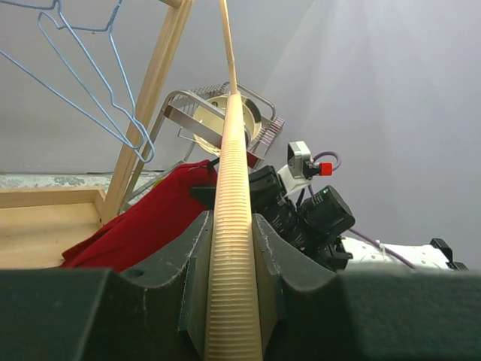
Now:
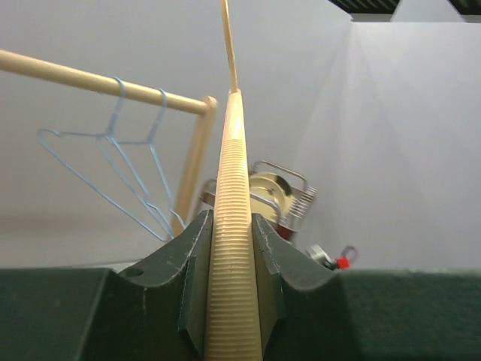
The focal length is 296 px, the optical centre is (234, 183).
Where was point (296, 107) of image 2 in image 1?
[277, 27]
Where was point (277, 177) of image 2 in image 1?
[248, 101]
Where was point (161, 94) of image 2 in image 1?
out of view
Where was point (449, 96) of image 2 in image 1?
[438, 40]
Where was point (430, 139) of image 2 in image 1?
[407, 84]
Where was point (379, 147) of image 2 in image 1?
[356, 85]
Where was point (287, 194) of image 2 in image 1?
[257, 121]
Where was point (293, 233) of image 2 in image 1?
[260, 162]
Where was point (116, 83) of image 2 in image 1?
out of view
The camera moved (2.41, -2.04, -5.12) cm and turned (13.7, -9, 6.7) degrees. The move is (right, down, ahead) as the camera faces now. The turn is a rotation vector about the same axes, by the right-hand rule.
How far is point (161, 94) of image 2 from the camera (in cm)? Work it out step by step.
Match in image 1: out of view, so can't triangulate
Depth by eye ≈ 55.2 cm
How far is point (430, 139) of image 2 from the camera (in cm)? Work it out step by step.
Match in image 1: (407, 84)
Lens distortion: small
Corrected for the turn = (407, 84) rotated by (-13.7, 9, -6.7) degrees = (453, 129)
Disparity in x = 453 - 430 = 23 px
Pixels from centre = 453 - 234 = 219 px
Depth = (focal length · move right - pixels from centre · move ahead) / disparity = (296 · 2.41 - 219 · (-5.12)) / 23 = (713.36 - (-1121.28)) / 23 = 1834.64 / 23 = 79.8 cm
